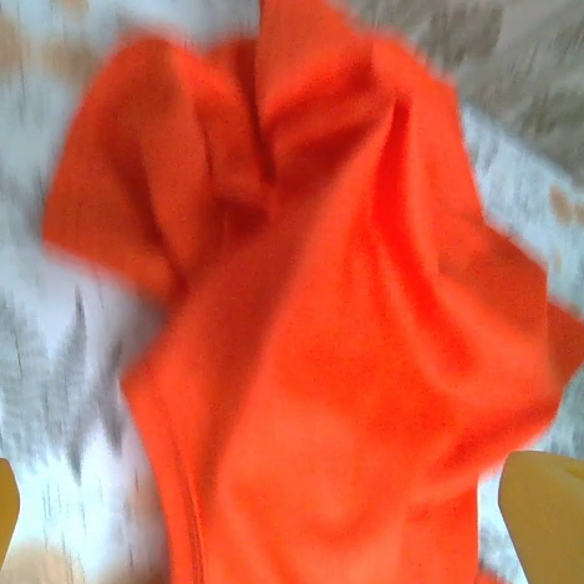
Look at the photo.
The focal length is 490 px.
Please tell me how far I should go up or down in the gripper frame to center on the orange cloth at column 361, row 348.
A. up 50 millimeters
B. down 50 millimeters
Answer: B
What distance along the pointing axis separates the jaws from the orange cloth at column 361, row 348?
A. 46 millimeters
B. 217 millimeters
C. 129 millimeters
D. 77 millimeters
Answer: C
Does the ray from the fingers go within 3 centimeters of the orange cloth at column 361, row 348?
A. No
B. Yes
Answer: A
